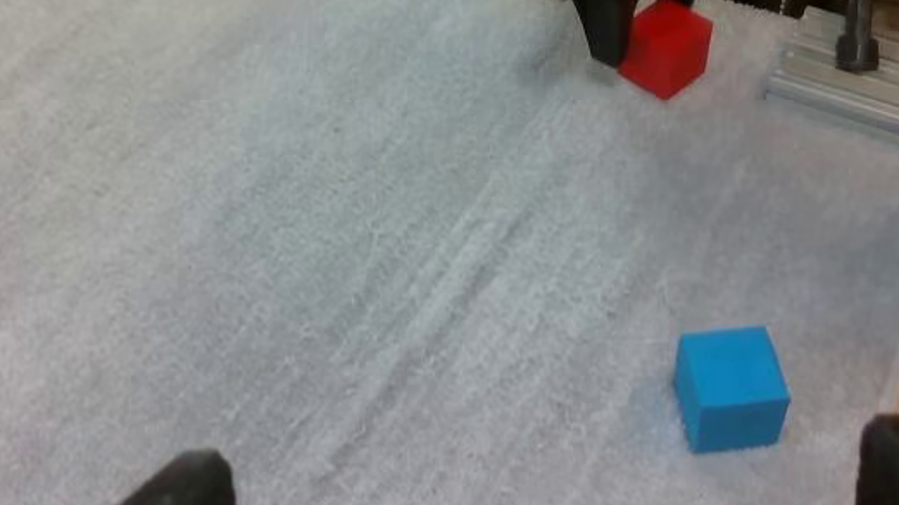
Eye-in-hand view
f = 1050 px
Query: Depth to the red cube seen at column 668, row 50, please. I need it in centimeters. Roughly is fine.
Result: 55 centimeters
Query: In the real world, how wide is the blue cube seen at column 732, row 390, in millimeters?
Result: 47 millimeters
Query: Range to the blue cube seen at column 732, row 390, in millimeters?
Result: 423 millimeters
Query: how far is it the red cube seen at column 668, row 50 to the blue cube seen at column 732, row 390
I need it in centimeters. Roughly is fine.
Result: 20 centimeters
